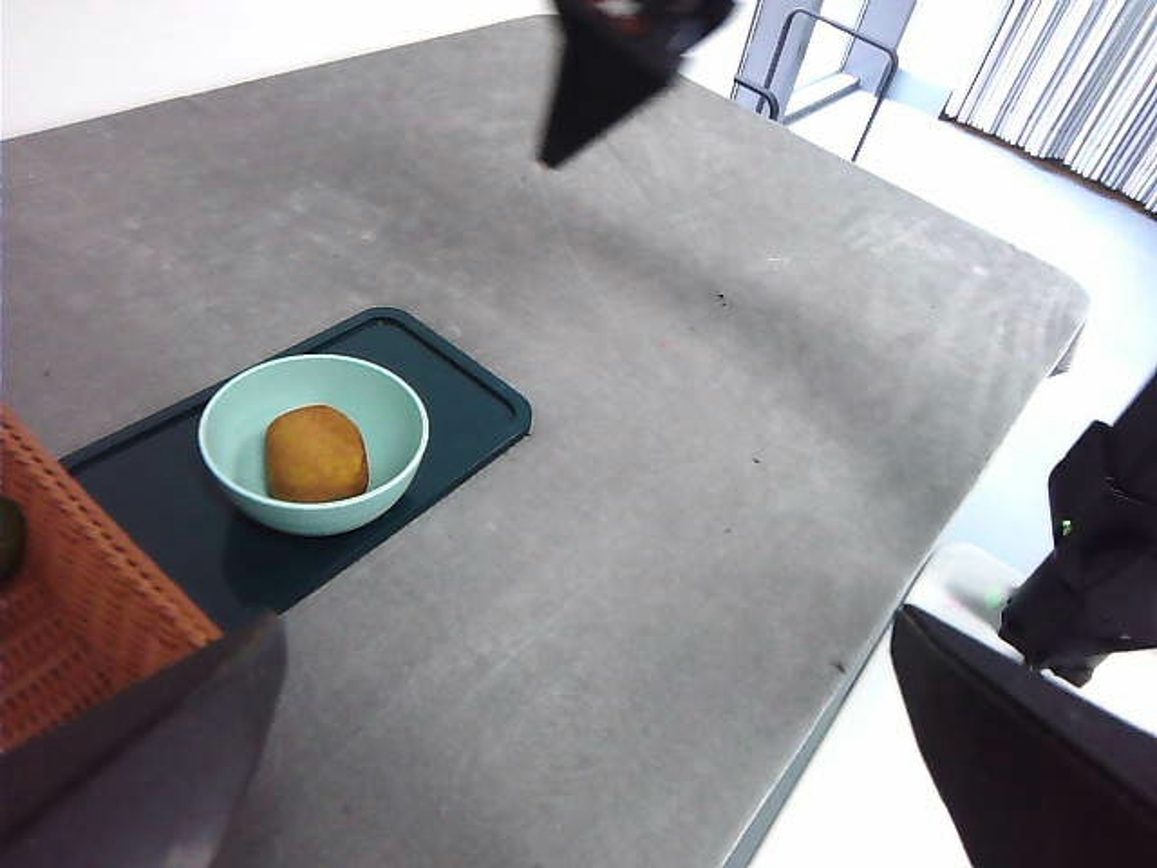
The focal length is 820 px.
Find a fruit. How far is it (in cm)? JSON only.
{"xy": [315, 454], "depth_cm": 46.2}
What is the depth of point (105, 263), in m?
0.613
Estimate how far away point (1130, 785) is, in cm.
7.5
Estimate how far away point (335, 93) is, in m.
0.860
